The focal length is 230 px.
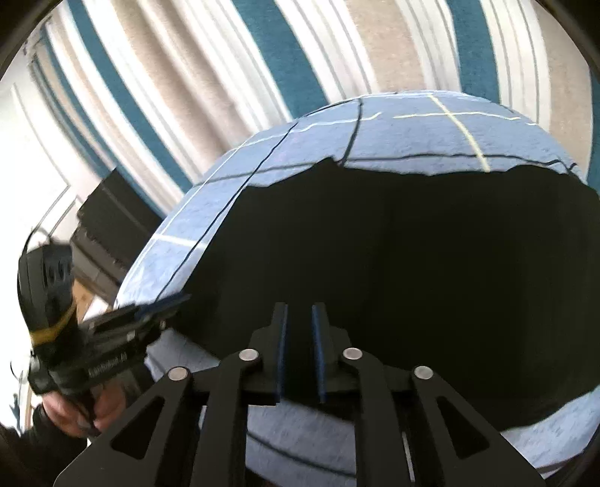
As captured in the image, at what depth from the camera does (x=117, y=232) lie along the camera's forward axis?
1.00 m

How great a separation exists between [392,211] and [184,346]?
0.22 meters

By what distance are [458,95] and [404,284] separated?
0.47 m

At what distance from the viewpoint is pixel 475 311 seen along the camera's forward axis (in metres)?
0.10

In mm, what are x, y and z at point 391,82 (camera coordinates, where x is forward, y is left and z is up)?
(383, -208, 376)

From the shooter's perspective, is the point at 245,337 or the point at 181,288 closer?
the point at 245,337

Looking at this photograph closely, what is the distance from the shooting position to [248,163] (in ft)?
1.34

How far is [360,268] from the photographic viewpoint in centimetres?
15.7

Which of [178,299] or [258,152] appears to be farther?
[258,152]

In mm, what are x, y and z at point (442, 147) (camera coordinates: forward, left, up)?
(209, -167, 120)

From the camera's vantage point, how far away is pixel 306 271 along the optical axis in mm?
177

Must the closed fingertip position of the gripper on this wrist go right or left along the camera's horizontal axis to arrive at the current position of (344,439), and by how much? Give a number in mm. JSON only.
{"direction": "right", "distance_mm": 25}

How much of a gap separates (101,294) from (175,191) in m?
1.20

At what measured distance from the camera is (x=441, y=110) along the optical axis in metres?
0.28

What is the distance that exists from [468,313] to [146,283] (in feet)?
1.24

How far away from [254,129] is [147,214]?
0.88m

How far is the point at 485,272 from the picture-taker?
108mm

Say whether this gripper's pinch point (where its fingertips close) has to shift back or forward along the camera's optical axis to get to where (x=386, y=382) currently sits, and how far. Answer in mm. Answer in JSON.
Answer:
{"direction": "back", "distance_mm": 69}

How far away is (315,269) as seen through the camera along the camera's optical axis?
17.3cm

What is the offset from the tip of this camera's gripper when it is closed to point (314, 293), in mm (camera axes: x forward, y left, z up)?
(31, -11, 7)

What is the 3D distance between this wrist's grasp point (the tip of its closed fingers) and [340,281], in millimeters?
43

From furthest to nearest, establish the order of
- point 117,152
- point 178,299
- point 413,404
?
1. point 117,152
2. point 178,299
3. point 413,404

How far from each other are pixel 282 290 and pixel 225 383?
115 mm

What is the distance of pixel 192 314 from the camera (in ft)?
0.67

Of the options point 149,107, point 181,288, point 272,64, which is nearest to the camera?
point 181,288

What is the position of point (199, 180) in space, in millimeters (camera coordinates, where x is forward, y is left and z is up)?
(493, 232, 166)

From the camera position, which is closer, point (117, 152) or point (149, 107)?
point (149, 107)
